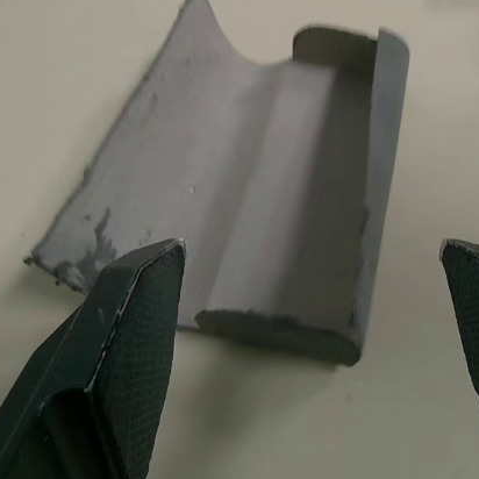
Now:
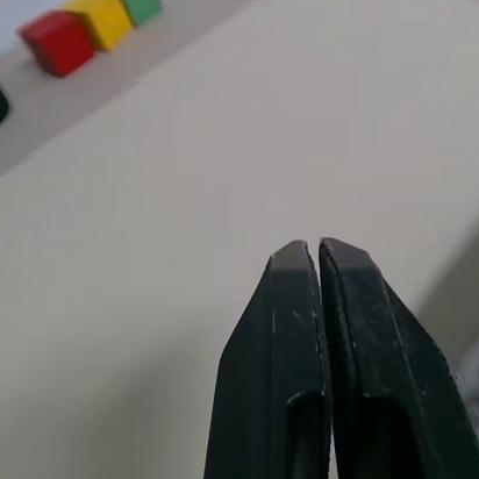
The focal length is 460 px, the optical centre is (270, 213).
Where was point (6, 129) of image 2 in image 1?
out of view
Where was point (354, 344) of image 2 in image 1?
on the gripper
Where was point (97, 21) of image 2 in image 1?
out of view
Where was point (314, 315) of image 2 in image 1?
on the gripper
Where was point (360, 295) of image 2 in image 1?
on the gripper
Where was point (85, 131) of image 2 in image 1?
out of view
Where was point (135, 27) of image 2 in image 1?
out of view
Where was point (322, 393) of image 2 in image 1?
on the gripper
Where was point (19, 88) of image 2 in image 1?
out of view
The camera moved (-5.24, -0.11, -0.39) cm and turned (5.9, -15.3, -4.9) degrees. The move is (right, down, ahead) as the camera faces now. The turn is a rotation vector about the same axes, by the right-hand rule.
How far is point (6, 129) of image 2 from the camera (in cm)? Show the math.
In image 1: out of view, so can't triangulate
Depth ≈ 37.5 cm
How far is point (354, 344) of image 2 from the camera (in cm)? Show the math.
In image 1: it moves with the camera, so can't triangulate
Depth ≈ 6.3 cm
